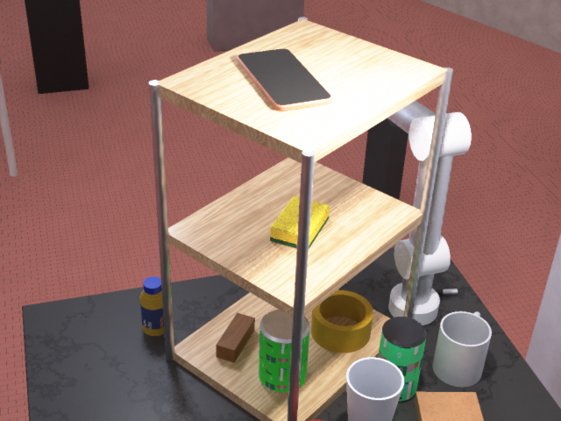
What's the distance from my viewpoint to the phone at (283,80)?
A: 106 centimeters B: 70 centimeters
A
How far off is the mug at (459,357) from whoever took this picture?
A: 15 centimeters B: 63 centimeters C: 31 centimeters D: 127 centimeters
D
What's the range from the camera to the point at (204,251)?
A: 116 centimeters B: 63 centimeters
A
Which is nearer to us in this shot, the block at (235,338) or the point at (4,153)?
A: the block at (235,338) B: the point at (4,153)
A
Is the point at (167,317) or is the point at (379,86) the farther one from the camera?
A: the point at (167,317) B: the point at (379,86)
A
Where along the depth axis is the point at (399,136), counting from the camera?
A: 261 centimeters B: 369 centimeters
A
